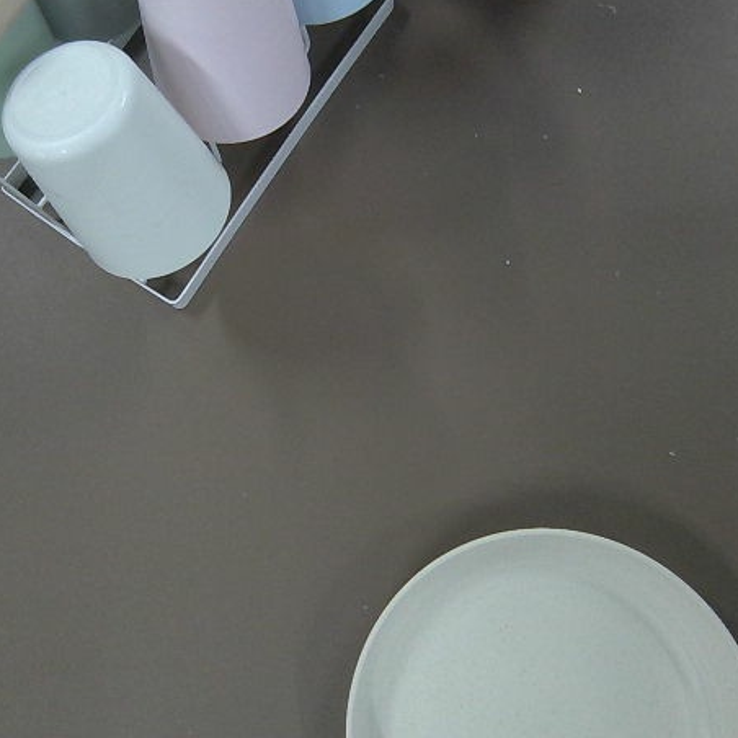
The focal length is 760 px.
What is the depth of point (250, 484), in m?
0.422
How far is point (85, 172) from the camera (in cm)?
29.5
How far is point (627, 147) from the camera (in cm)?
43.5
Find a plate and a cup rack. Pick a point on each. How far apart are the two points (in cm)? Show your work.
Plate: pixel (534, 632), depth ≈ 39.3 cm
Cup rack: pixel (178, 288), depth ≈ 44.3 cm
Difference across the image ≈ 26.7 cm
Depth difference = 44.3 − 39.3 = 5.0 cm
Distance = √(difference across the image² + depth difference²) = √(26.7² + 5.0²) = 27.2 cm
